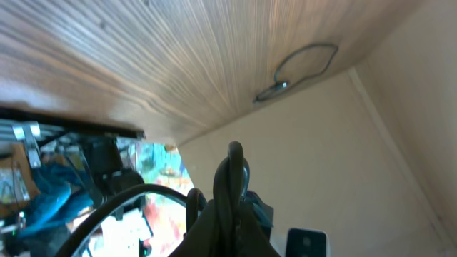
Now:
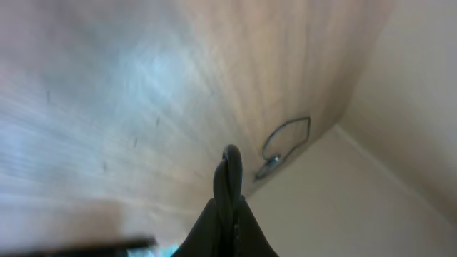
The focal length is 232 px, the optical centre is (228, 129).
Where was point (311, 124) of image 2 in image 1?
[335, 56]
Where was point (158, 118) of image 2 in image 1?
out of view
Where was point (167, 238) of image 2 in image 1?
[156, 134]
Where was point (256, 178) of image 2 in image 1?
[257, 99]
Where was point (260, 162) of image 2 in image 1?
[268, 82]
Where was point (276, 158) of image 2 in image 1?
[284, 84]
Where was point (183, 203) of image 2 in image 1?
[180, 103]
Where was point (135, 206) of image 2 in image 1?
[130, 90]
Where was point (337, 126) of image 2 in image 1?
[353, 70]
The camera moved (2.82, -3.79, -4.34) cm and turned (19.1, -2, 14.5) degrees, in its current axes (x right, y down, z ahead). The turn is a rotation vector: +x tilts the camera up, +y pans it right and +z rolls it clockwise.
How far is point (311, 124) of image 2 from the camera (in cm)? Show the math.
In image 1: (335, 56)
Lens distortion: small
Corrected for the turn = (335, 56) rotated by (-19.1, 2, -14.5) degrees = (326, 110)
Disparity in x = 326 - 311 = 15 px
Pixels from centre = 326 - 228 = 98 px
Depth = (focal length * move right - pixels from centre * move ahead) / disparity = (232 * 2.82 - 98 * (-4.34)) / 15 = (654.24 - (-425.32)) / 15 = 1079.56 / 15 = 72.0 cm
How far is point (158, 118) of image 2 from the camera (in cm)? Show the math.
In image 1: out of view, so can't triangulate
Estimated depth ≈ 28.3 cm
